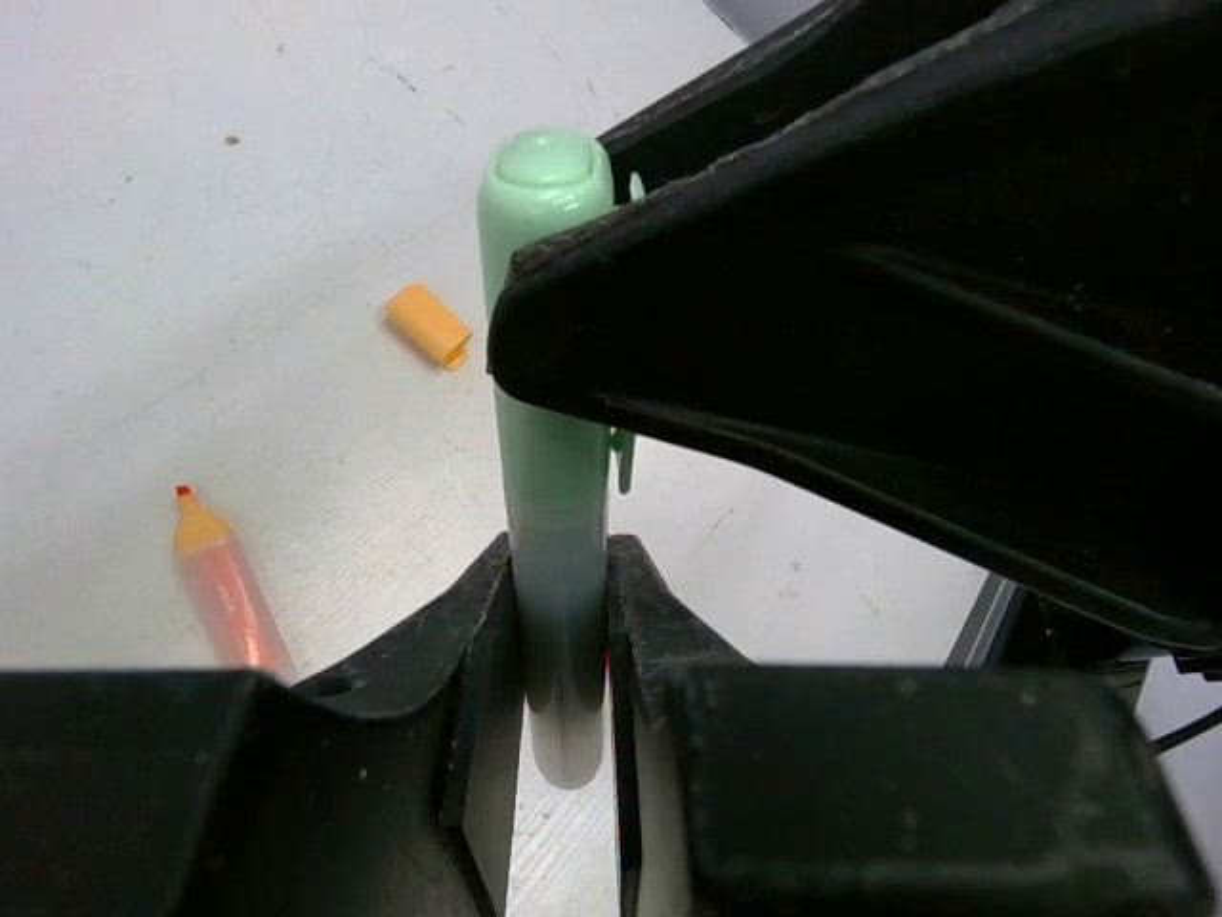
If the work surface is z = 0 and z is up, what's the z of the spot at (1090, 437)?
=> 296 millimeters
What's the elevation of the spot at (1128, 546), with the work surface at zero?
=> 291 millimeters
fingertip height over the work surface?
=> 204 millimeters
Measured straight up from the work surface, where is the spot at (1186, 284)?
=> 310 millimeters
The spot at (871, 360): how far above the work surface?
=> 292 millimeters
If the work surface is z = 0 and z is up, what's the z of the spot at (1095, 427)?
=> 297 millimeters
